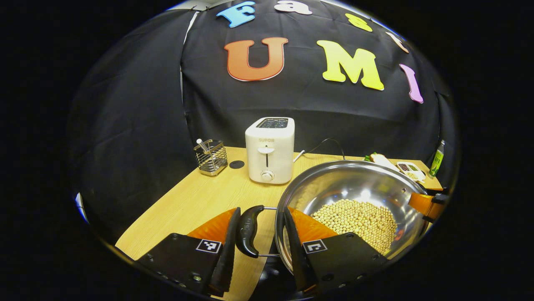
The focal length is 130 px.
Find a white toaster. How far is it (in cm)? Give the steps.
Pixel: (269, 135)
Edges: (246, 150), (293, 150)
Span in the image = 293 − 246 = 47 px
Physical span ≈ 11.0 cm
Distance from the camera = focal length × physical span / span in the image = 130 × 11.0 / 47 = 30.4 cm
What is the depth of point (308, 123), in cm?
54.8
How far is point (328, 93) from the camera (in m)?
0.487
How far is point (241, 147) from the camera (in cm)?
64.3
